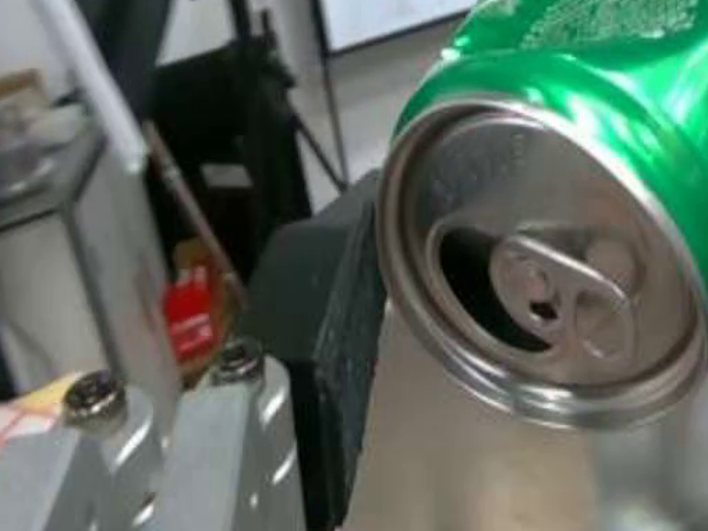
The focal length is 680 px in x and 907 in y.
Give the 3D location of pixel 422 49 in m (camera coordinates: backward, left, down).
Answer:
(-2.504, -0.261, -0.610)

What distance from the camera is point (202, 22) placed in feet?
7.729

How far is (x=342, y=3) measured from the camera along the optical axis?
2.221m

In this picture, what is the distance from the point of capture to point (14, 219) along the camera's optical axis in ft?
5.078

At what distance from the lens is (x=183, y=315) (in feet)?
8.071

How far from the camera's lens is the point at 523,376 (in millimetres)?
119

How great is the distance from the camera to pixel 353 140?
258.6cm

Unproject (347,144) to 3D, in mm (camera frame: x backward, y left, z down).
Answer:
(-2587, 16, -346)

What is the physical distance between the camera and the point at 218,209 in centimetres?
250.9

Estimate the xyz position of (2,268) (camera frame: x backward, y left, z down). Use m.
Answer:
(-1.541, 0.710, -0.002)

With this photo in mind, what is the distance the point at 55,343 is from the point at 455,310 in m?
1.639

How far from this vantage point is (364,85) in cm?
252.5

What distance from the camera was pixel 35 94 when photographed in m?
2.190
